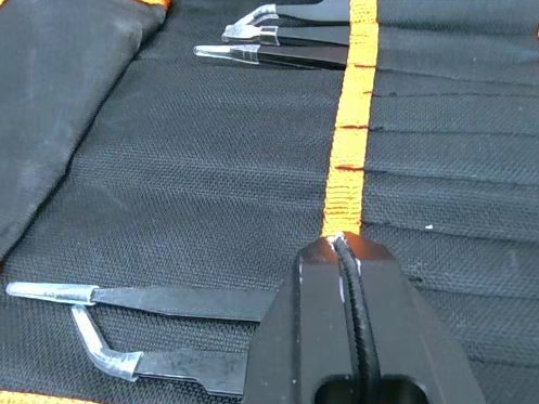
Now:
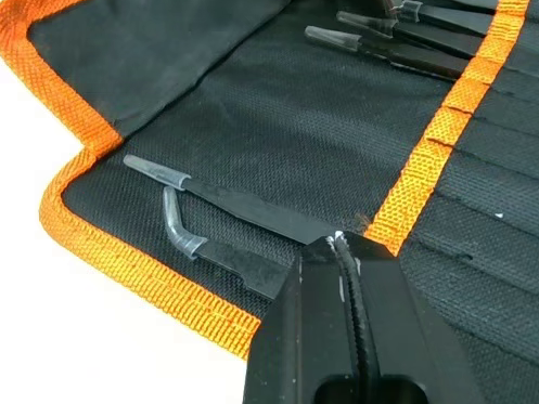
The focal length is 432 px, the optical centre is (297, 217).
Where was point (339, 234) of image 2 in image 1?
on the gripper
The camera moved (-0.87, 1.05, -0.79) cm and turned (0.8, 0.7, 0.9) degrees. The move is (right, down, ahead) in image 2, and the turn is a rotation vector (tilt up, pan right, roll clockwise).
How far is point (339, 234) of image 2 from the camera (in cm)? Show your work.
In image 1: it moves with the camera, so can't triangulate
Estimated depth: about 10.0 cm
